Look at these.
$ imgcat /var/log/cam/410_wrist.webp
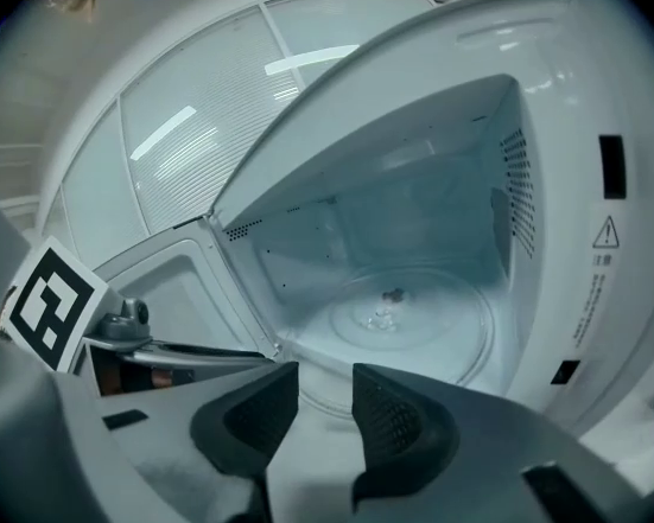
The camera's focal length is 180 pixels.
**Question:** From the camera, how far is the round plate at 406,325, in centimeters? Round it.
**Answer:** 19 cm

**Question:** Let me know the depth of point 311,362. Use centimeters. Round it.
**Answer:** 24 cm

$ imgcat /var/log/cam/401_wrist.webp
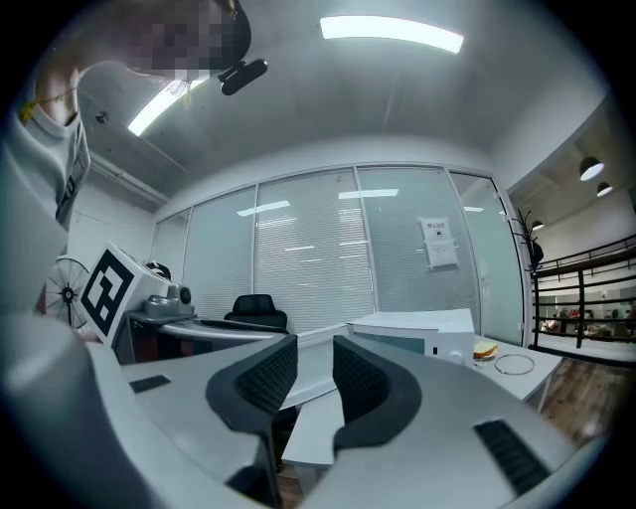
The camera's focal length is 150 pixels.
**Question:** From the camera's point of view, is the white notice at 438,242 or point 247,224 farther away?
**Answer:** Point 247,224

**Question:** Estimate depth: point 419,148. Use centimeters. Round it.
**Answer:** 133 cm

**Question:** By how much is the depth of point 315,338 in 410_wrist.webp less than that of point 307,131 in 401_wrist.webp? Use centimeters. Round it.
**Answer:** 137 cm

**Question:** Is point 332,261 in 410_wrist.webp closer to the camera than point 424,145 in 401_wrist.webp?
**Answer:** Yes

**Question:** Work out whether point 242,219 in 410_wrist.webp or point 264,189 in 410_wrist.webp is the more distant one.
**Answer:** Point 242,219 in 410_wrist.webp

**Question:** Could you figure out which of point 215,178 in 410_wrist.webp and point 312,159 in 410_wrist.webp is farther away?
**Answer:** Point 215,178 in 410_wrist.webp

